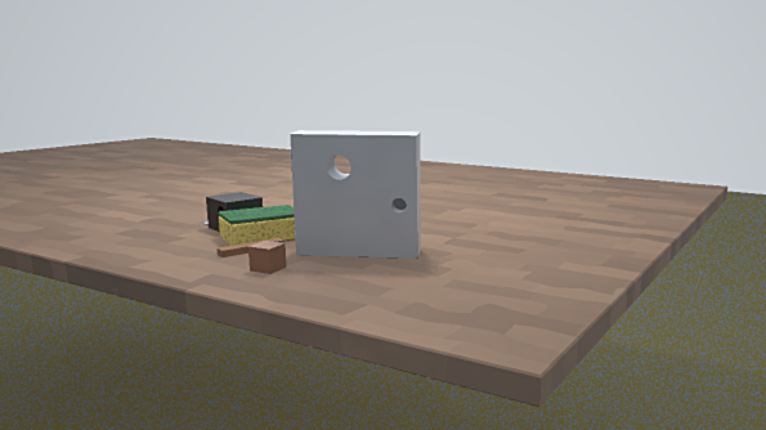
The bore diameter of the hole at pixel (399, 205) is 0.020 metres.
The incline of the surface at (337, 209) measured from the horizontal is 90°.
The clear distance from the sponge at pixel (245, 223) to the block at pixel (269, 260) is 0.104 metres.
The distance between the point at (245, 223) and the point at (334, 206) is 0.150 metres.
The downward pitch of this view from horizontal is 12°.
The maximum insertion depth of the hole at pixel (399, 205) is 0.019 metres.
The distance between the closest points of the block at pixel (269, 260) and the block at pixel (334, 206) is 0.051 metres.
